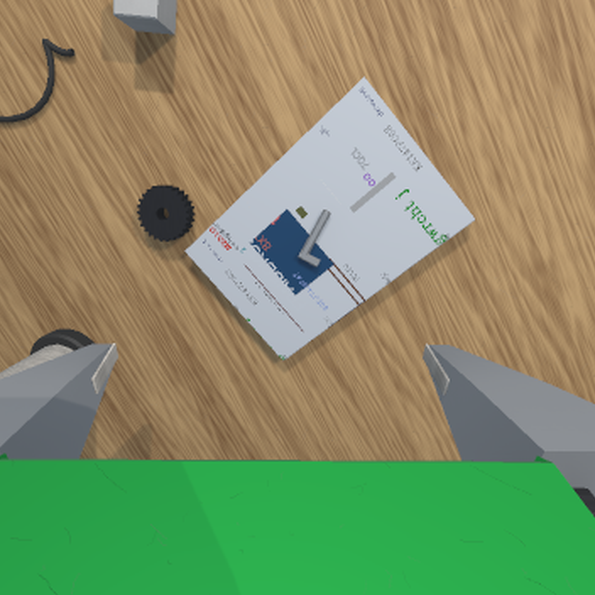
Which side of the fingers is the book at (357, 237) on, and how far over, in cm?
It's 8.1 cm to the right.
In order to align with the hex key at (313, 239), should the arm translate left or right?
Pretty sure it's right.
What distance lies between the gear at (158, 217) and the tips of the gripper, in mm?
Around 299 mm to the gear at (158, 217).
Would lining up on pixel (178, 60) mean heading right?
No.
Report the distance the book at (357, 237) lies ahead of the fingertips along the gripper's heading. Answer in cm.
24.0 cm.
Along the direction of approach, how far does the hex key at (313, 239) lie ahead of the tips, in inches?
Still 9.4 in.
